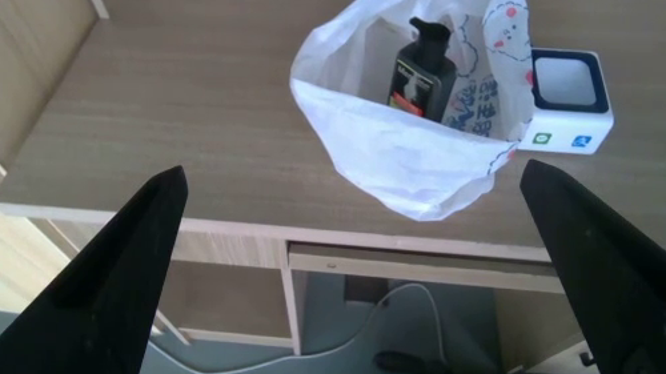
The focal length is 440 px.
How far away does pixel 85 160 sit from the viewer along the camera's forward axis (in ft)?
1.630

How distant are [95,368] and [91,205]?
1.432ft

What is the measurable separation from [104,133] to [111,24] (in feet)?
0.723

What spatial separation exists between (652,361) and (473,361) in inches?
43.61

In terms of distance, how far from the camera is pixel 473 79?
1.886 ft

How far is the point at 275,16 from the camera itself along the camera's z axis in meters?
0.670

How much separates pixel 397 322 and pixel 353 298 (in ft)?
0.412

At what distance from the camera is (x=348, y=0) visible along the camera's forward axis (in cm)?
69.9

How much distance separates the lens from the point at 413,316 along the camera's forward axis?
113.3cm

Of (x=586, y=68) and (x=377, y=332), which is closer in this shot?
(x=586, y=68)

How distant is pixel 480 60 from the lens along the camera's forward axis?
57.4 cm

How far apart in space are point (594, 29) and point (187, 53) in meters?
0.606

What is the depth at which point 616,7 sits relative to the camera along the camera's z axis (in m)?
0.726

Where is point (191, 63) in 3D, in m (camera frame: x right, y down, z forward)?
(-0.194, -0.169, 0.600)

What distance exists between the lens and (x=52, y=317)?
7.7 cm

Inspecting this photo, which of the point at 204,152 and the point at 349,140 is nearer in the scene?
the point at 349,140

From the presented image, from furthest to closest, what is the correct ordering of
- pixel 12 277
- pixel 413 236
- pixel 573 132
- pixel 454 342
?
pixel 454 342 → pixel 12 277 → pixel 573 132 → pixel 413 236

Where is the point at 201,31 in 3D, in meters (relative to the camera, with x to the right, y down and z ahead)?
(-0.191, -0.228, 0.642)

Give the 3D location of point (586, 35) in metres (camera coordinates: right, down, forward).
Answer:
(0.379, -0.227, 0.679)

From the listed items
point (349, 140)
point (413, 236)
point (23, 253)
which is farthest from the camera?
point (23, 253)

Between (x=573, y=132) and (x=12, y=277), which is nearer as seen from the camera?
(x=573, y=132)

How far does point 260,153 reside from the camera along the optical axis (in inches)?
20.29

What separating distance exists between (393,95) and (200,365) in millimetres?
844
